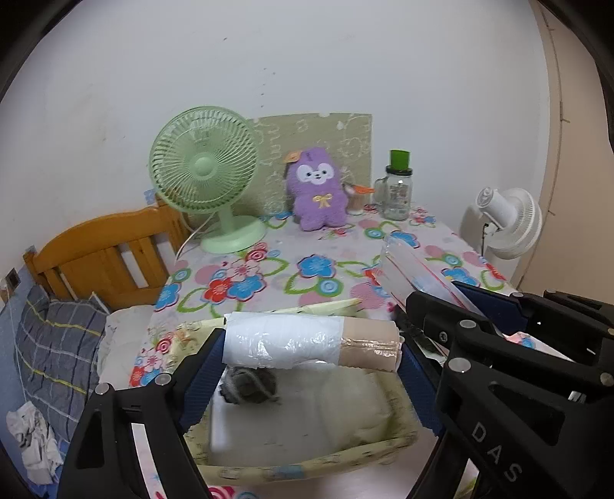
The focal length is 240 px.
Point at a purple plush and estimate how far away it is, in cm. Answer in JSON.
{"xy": [319, 192], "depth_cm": 54.3}
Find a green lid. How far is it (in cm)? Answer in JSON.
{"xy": [400, 160], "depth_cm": 51.4}
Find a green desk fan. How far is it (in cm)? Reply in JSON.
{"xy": [207, 173], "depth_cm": 36.9}
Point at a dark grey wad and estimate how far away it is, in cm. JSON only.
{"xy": [250, 386], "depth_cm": 21.1}
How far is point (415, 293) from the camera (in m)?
0.113
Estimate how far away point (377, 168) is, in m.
0.651
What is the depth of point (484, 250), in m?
0.715
